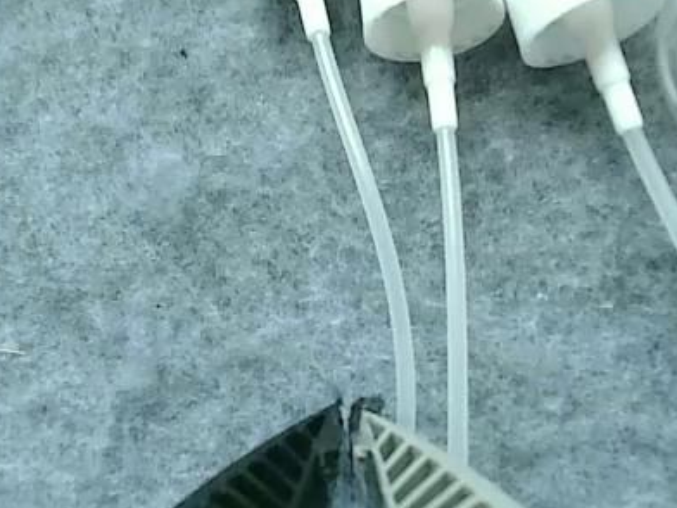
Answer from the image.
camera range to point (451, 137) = 0.14 meters
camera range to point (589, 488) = 0.13 meters
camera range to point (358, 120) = 0.14 meters
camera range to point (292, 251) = 0.14 meters
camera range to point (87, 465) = 0.14 meters
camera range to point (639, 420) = 0.13 meters
